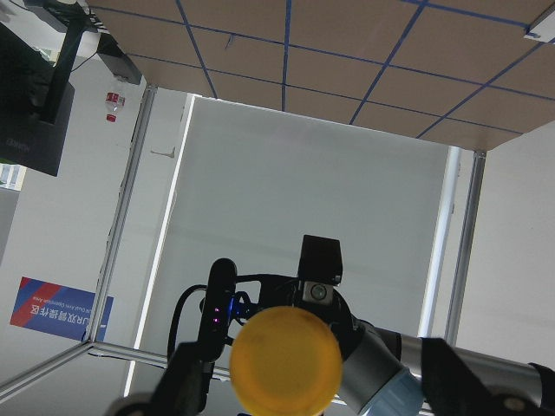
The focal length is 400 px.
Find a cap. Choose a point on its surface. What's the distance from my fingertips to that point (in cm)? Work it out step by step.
Where the fingertips would meet: at (308, 353), depth ≈ 16.0 cm
Cap: at (286, 363), depth ≈ 22.2 cm
Forward = object depth − fingertip depth = 22.2 − 16.0 = 6.2 cm
Right of the fingertips ≈ -0.8 cm
Down from the fingertips ≈ 2.8 cm
Total distance = √(forward² + right² + down²) = √(6.2² + (-0.8)² + 2.8²) = 6.8 cm
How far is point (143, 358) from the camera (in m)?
1.342
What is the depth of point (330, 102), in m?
1.256
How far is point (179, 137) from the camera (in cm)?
244.0
